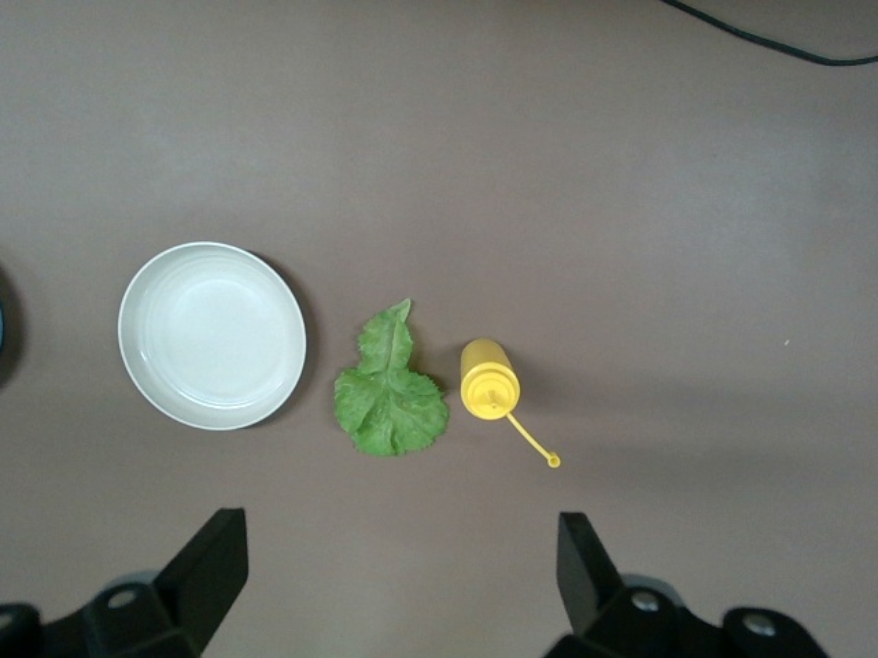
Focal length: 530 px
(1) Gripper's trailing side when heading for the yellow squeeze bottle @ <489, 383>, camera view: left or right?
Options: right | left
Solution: left
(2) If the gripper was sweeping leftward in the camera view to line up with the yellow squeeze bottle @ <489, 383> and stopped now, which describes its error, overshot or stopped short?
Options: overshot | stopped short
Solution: overshot
